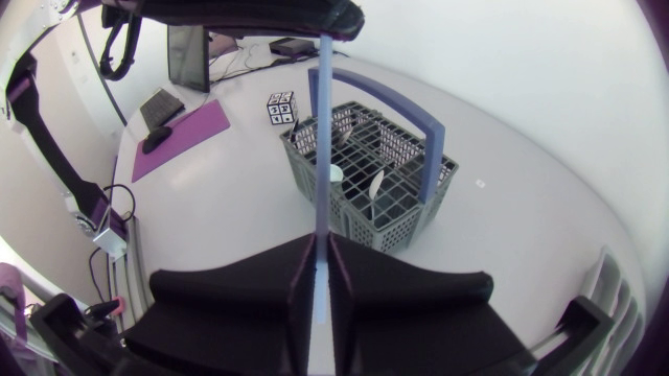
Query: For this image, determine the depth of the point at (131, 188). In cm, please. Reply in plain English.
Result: I'd estimate 50.6 cm.
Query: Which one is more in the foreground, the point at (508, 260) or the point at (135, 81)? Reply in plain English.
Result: The point at (508, 260) is nearer.
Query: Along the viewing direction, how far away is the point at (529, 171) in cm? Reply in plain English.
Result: Estimated at 38.0 cm.
